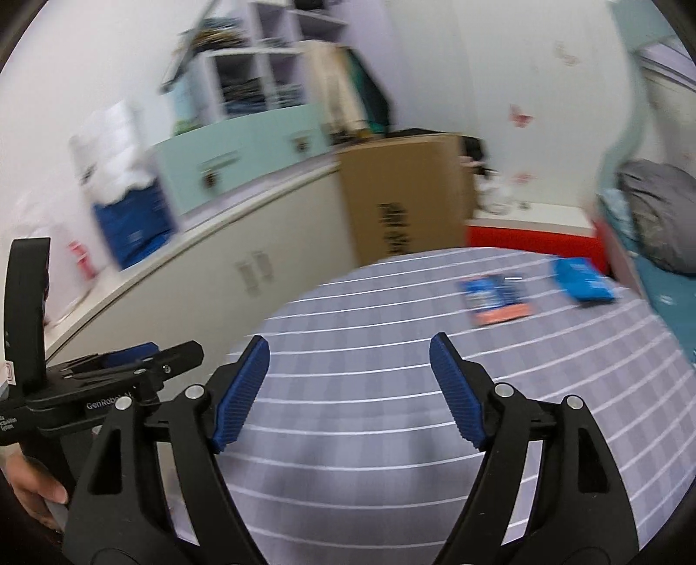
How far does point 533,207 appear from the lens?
1.163m

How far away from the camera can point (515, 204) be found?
1244mm

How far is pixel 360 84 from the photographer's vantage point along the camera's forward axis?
104.6 cm

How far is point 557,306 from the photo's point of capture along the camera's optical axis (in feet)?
0.794

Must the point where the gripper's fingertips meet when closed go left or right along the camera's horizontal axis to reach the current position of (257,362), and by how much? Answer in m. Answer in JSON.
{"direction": "left", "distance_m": 0.037}

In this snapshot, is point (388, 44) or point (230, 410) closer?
point (230, 410)

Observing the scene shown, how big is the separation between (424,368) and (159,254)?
709 mm

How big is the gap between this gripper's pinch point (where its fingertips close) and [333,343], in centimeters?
17.3

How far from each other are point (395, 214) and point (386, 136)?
51.6cm

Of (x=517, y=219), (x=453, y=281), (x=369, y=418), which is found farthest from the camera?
(x=517, y=219)

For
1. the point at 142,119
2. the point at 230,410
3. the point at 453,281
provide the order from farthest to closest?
1. the point at 142,119
2. the point at 453,281
3. the point at 230,410

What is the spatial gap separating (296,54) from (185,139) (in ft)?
2.236

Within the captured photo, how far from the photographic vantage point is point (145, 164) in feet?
1.911

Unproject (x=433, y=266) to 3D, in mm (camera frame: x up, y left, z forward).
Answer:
(4, -124, 382)

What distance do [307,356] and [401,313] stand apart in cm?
12.0

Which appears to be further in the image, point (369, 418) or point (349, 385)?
point (349, 385)

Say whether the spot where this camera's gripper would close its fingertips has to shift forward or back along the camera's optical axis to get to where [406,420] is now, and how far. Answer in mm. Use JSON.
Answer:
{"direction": "forward", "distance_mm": 64}

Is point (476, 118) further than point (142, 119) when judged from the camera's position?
Yes

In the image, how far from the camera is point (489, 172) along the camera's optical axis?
3.910 ft

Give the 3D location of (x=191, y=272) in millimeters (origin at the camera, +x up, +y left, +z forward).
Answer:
(-9, 427, 640)

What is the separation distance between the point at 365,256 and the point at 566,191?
1.201 metres

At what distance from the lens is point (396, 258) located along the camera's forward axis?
0.425 meters

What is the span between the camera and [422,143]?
31.39 inches

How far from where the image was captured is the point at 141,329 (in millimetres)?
524

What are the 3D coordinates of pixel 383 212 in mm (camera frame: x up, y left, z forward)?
(222, -138, 1025)

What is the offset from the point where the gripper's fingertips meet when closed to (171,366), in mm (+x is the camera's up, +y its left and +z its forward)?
(-24, 111, 3)

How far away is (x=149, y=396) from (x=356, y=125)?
120.7 cm
